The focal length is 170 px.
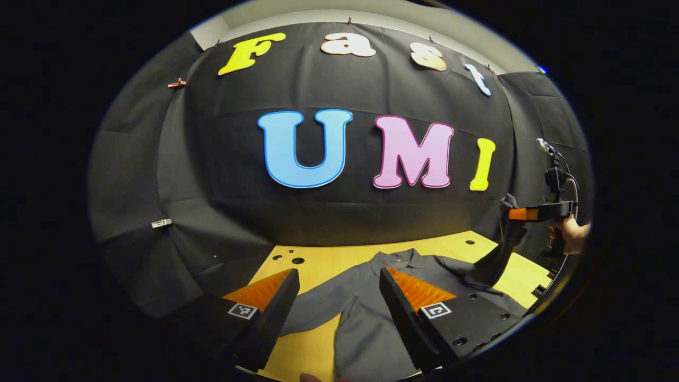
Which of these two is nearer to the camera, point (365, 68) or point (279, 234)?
point (365, 68)

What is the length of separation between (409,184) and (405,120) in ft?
0.95

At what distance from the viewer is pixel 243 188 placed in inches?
23.26

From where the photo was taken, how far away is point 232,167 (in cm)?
55.6

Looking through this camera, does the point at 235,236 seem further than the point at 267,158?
Yes

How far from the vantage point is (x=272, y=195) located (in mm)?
617

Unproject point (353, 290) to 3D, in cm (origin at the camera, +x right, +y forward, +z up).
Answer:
(4.5, 43.5, -32.6)

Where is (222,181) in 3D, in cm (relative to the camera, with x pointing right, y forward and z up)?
(-47.2, 57.0, 6.0)

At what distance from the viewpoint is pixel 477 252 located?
563mm

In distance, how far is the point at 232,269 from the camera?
609 millimetres

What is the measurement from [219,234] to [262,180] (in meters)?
0.36

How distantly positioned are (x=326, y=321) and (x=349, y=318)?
57mm

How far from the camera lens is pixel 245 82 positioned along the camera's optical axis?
1.501 ft

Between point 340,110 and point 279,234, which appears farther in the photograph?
point 279,234

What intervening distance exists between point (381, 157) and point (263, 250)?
27.76 inches

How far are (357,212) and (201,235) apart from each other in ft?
2.28

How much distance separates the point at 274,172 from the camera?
57.4cm

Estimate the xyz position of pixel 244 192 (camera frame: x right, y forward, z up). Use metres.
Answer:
(-0.369, 0.598, 0.009)

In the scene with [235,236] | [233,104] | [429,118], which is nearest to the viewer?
[233,104]

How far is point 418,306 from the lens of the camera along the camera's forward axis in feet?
0.23

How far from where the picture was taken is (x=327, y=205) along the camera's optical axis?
65.5cm

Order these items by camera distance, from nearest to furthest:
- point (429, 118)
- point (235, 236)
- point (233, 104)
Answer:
point (233, 104)
point (429, 118)
point (235, 236)

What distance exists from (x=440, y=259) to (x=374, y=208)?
385 millimetres
